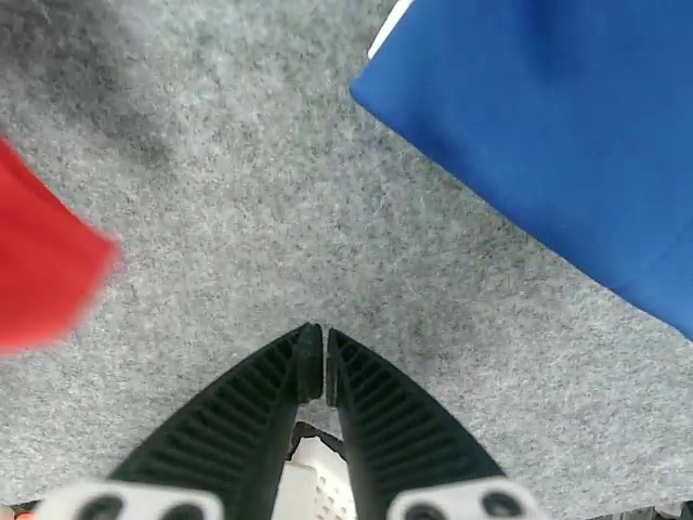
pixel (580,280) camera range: 20.9 centimeters
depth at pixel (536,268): 20.7 centimeters
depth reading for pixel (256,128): 18.2 centimeters
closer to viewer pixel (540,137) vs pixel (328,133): pixel (540,137)
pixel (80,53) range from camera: 17.2 centimeters
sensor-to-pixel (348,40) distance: 16.5 centimeters
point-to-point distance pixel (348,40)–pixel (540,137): 7.2 centimeters
